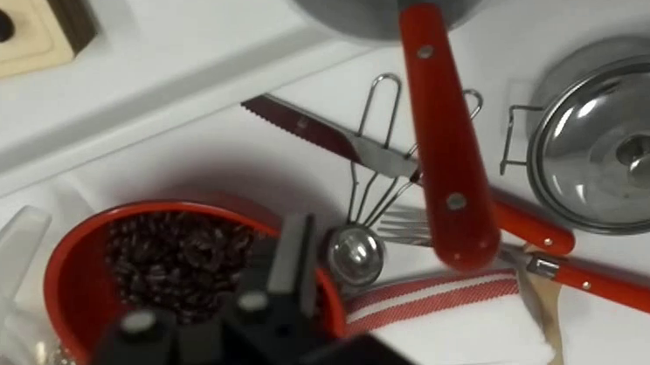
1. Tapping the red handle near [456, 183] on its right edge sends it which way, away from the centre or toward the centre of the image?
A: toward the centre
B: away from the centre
A
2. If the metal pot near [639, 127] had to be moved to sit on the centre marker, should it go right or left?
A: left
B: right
A
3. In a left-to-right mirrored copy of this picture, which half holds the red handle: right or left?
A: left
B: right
A
